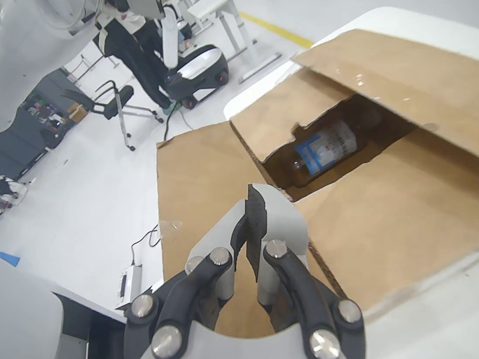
Q: farther from camera: the labelled bottle or the box located at (429, 190)?
A: labelled bottle
Q: For the log: distance between the box located at (429, 190) and the labelled bottle located at (344, 137), in meters? Leave out the unit.
A: 0.198
Q: The labelled bottle — how wide is it in reality, in meters? Leave out the unit.
A: 0.063
Q: What size is the labelled bottle along its longest edge, in meters? Leave out the unit.
A: 0.191
